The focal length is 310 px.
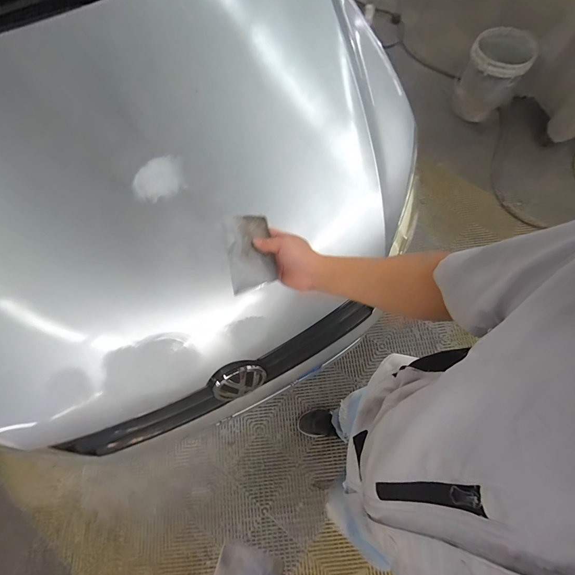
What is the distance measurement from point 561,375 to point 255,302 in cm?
53.2

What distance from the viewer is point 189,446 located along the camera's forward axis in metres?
1.29

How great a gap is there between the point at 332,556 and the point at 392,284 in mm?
1238

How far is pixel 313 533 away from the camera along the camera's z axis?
3.804 ft

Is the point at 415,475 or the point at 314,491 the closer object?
the point at 415,475

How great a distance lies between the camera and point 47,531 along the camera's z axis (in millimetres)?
1209

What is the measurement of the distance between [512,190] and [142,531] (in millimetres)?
2314

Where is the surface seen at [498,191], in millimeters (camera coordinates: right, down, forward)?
(1104, -499, 1601)

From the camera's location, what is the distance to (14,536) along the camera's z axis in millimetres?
1245

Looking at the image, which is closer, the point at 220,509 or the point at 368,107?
the point at 368,107

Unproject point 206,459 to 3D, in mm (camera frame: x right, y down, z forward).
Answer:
(-337, 719, 1276)

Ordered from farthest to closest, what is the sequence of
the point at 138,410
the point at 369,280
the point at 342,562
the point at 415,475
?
the point at 342,562 > the point at 138,410 > the point at 369,280 > the point at 415,475

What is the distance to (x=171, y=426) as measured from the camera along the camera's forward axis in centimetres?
77.4

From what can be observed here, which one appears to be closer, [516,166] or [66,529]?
[66,529]

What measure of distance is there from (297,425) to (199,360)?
0.80 metres

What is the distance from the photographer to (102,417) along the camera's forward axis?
2.154ft

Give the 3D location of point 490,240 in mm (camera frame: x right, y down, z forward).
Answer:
(1017, -233, 1532)

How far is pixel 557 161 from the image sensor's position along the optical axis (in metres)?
1.56

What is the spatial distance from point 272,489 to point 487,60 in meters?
2.21

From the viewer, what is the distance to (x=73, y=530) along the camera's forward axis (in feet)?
3.98

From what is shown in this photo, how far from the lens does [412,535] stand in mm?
274

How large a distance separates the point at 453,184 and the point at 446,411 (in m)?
1.63

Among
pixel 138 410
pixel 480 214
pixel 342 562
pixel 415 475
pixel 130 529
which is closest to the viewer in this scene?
pixel 415 475
